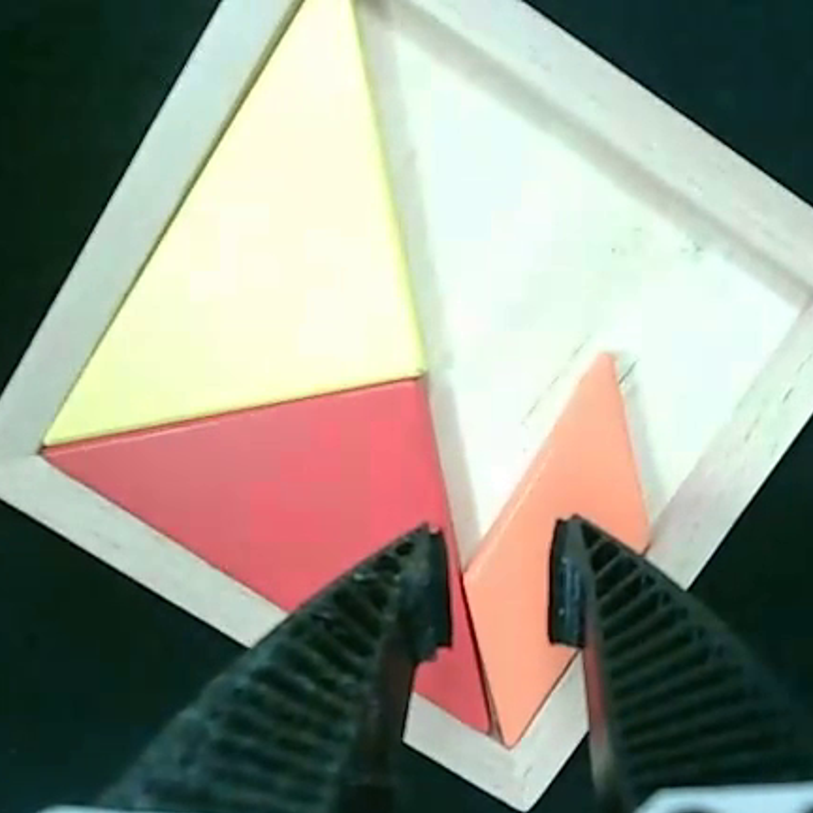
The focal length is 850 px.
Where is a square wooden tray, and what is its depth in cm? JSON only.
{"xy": [691, 198], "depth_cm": 15.8}
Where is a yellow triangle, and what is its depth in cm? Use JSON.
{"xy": [279, 264], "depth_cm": 15.5}
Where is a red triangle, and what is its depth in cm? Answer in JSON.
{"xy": [279, 490], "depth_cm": 16.1}
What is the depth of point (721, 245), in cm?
15.9
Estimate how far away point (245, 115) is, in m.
0.152
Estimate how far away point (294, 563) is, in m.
0.163
